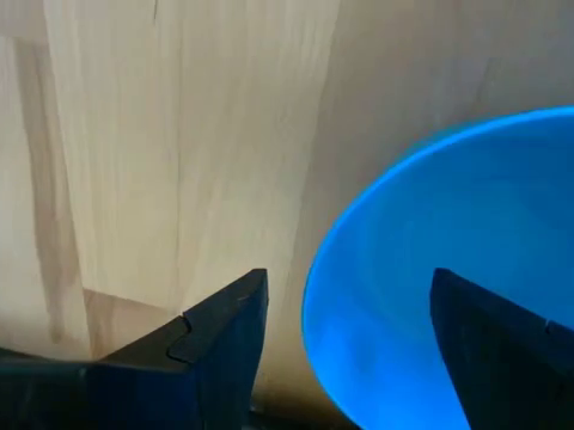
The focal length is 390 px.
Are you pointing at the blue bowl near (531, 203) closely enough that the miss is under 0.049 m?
No
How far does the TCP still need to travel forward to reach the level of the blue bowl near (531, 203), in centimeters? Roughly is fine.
3
